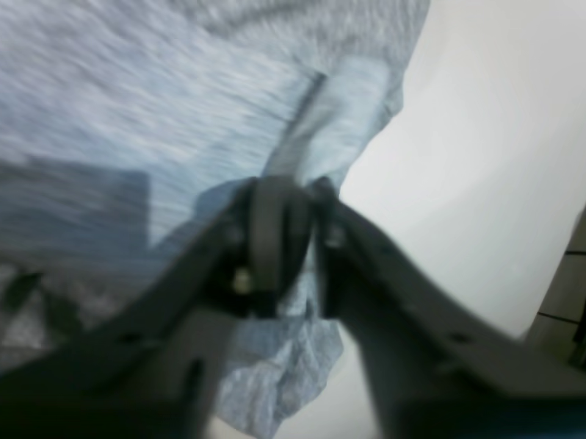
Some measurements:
Which object, pixel [511, 292] or pixel [466, 245], has more distance to the camera?
Pixel [511, 292]
Pixel [347, 392] — depth?
9.2 inches
How much extra distance from the camera does pixel [585, 194] have compared with pixel [351, 366]?
3.3 inches
Which sits in front relative to the camera, pixel [509, 176] or pixel [442, 130]?
Pixel [442, 130]
Not the pixel distance, the real one: how far is pixel [442, 130] from pixel [509, 176]?
3.5 inches
Distance between pixel [585, 194] and pixel [511, 292] please
5.0 inches
